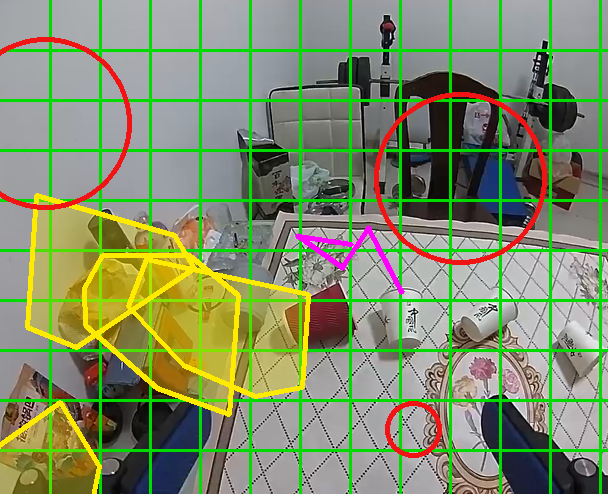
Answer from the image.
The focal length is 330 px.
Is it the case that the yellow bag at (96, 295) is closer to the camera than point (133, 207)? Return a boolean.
True
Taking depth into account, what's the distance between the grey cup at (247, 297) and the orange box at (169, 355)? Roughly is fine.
169 millimeters
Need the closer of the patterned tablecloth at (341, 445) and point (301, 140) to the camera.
The patterned tablecloth at (341, 445)
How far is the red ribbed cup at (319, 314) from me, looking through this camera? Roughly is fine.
515 millimeters
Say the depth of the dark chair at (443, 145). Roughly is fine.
1180 millimeters
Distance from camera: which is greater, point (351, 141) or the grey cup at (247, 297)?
Point (351, 141)
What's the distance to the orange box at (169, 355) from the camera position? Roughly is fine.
495 millimeters
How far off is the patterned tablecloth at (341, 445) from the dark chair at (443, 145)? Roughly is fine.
1145 millimeters
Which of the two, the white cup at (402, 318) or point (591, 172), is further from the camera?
Point (591, 172)
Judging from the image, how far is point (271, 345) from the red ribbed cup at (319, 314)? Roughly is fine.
117 millimeters
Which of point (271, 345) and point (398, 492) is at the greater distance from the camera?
Point (271, 345)
